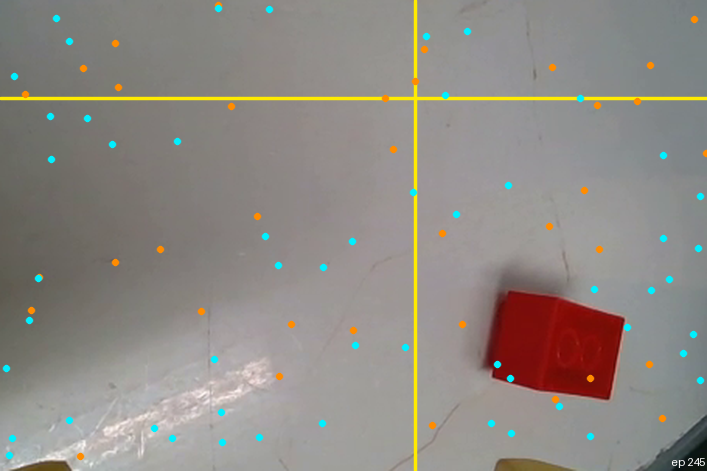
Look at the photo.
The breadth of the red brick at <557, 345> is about 3.2 cm.
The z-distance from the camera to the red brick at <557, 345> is 20.8 cm.
